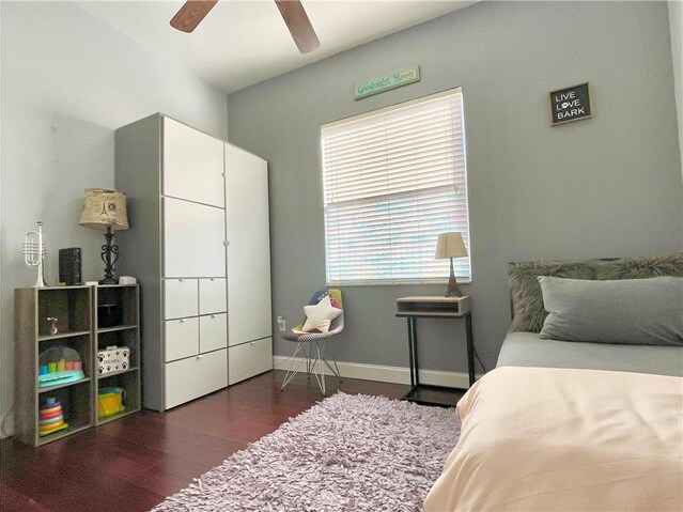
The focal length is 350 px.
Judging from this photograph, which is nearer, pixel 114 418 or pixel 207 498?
pixel 207 498

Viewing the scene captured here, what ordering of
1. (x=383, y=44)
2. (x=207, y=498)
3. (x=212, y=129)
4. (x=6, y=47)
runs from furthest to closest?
(x=212, y=129) → (x=383, y=44) → (x=6, y=47) → (x=207, y=498)

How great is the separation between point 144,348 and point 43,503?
1231mm

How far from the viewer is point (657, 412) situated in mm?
756

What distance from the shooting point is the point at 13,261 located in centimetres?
227

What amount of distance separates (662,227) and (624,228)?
0.63ft

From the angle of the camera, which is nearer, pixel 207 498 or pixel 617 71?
pixel 207 498

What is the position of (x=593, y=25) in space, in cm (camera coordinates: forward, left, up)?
(247, -180, 164)

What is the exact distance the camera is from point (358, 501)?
1.41m

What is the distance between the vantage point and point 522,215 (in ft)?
8.70

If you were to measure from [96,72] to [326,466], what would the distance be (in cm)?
341

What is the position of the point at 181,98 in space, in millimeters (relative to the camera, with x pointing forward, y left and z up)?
(3583, 1662, 1630)

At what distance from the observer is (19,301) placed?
7.16 ft

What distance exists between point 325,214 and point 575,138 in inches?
83.9

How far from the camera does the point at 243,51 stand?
337 cm

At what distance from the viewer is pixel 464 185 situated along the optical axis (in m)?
2.86

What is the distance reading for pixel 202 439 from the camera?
2.07 metres

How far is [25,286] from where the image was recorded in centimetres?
232

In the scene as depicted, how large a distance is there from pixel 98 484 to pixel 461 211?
113 inches

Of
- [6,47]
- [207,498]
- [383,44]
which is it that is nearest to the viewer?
[207,498]

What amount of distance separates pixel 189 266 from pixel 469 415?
2.49 m

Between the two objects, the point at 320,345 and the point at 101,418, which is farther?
the point at 320,345

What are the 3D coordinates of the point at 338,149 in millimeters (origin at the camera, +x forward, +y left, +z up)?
(3429, 32, 1061)
